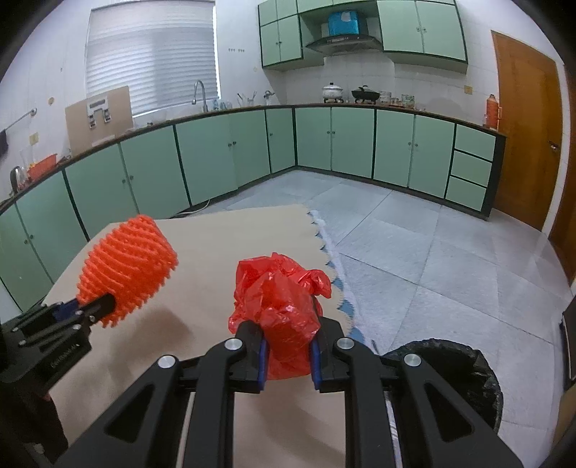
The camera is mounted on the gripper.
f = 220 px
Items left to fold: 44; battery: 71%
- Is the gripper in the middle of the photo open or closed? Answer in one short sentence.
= It can't be told, because crumpled red-orange material hides its fingertips.
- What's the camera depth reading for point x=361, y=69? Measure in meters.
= 1.854
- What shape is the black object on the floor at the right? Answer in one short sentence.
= It looks rounded.
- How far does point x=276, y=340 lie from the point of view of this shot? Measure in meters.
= 0.086
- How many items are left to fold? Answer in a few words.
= 44 items
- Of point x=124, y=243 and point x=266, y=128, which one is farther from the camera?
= point x=266, y=128
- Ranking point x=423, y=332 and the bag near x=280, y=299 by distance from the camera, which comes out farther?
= point x=423, y=332
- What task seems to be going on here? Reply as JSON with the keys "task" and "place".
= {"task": "handling crumpled red-orange material over a table", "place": "kitchen"}
